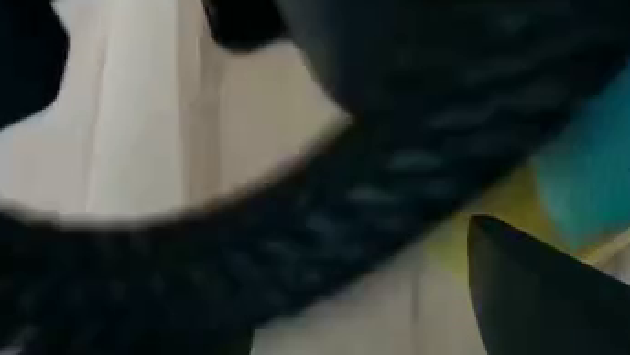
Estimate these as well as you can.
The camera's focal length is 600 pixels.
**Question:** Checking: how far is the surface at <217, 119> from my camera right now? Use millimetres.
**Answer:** Roughly 215 millimetres.

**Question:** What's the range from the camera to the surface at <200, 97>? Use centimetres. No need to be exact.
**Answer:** 22 centimetres or so.

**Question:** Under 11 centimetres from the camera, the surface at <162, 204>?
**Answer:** no

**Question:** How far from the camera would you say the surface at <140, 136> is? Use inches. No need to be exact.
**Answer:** I'd say 9 inches.

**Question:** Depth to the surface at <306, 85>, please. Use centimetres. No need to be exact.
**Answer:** Its depth is about 21 centimetres.

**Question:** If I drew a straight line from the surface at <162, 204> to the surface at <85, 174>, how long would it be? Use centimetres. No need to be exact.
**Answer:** They're about 4 centimetres apart.

